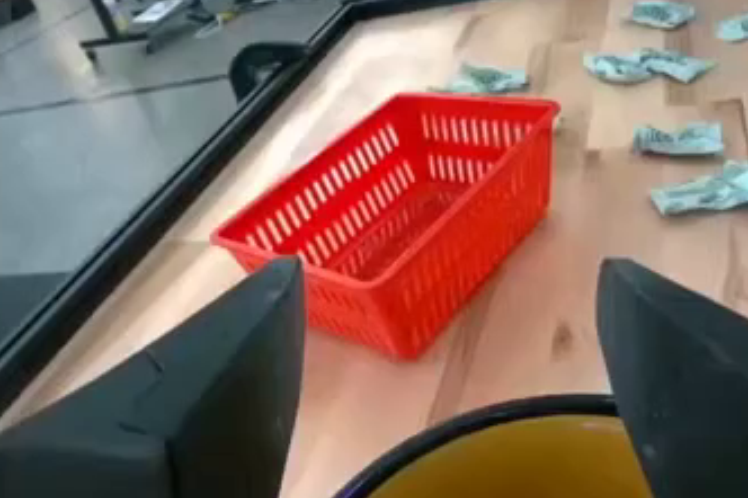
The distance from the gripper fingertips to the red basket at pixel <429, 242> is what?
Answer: Measured from the fingertips, the red basket at pixel <429, 242> is 7.8 in away.
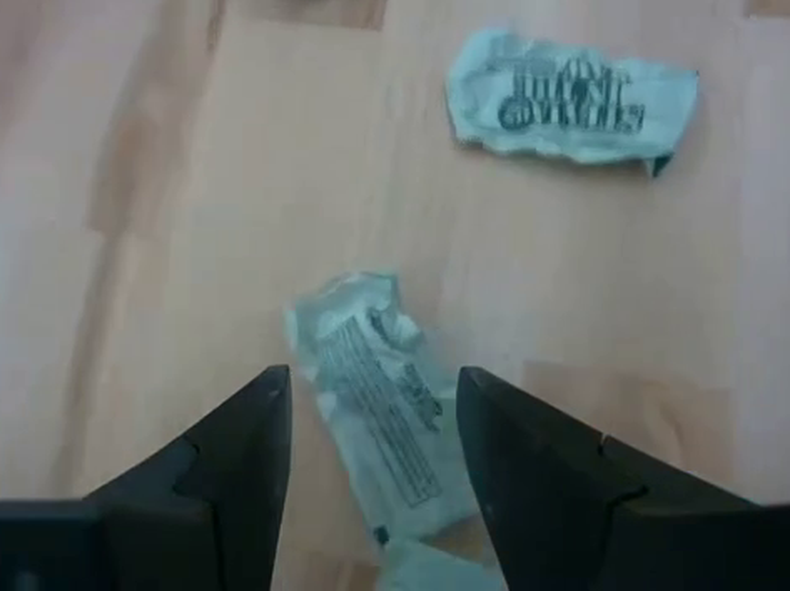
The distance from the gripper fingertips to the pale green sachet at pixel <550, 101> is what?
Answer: Measured from the fingertips, the pale green sachet at pixel <550, 101> is 3.1 in away.
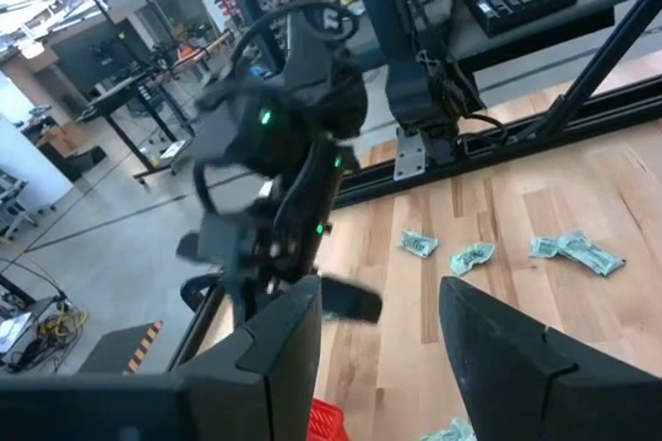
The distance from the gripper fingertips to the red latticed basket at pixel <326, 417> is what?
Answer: Measured from the fingertips, the red latticed basket is 10.3 in away.
